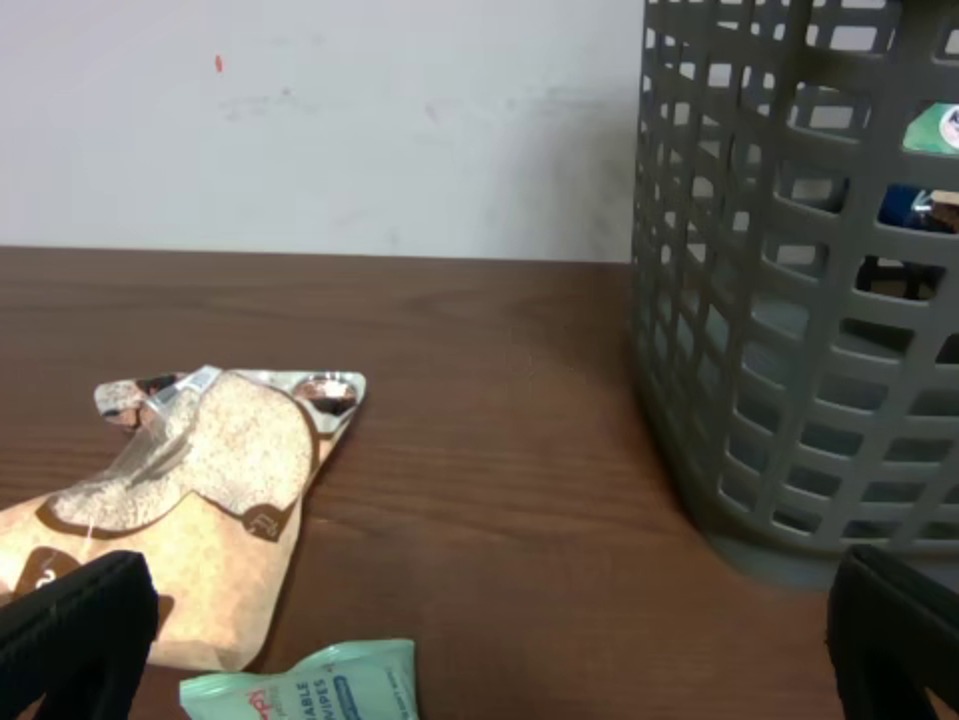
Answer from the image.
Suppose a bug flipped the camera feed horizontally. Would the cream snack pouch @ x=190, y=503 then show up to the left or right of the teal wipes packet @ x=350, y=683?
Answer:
right
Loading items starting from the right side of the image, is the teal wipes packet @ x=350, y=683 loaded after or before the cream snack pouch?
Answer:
before
